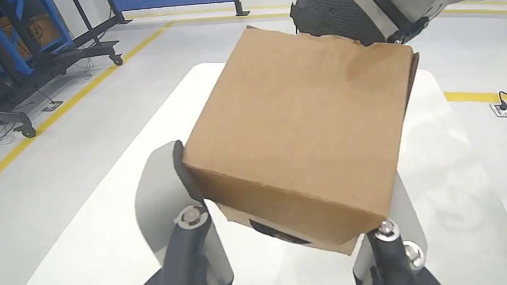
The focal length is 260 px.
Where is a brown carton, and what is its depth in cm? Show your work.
Location: (293, 145)
Opposite edges: (199, 116), (398, 153)
Size in the image = √((398 − 199)² + (153 − 116)²) = 202 px
Physical size ≈ 8.0 cm
Depth = focal length × physical size / size in the image = 260 × 8.0 / 202 = 10.3 cm
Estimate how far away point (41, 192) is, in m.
1.238
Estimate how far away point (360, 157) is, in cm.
9.4
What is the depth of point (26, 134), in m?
1.562
